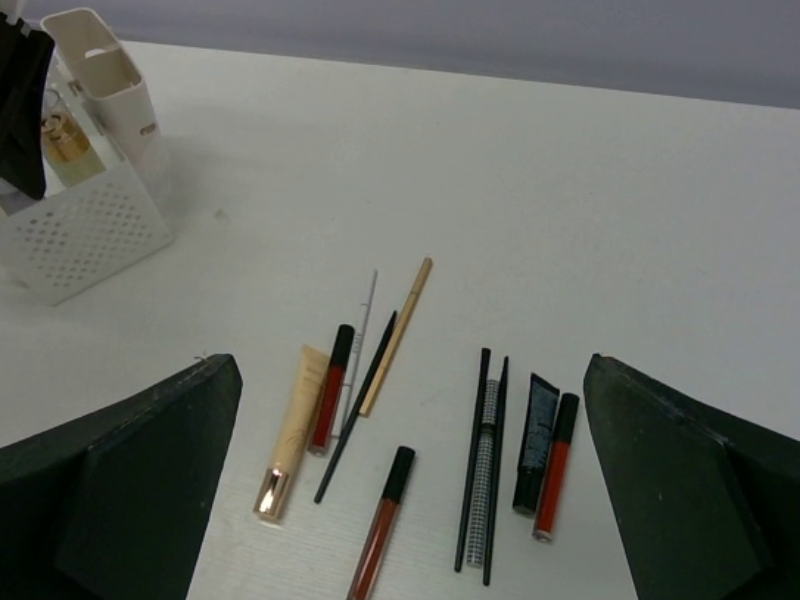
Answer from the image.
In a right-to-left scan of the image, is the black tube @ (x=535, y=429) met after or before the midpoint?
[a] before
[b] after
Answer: a
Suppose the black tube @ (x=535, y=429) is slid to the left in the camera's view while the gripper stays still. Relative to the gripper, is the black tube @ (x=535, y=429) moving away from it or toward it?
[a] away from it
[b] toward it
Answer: b
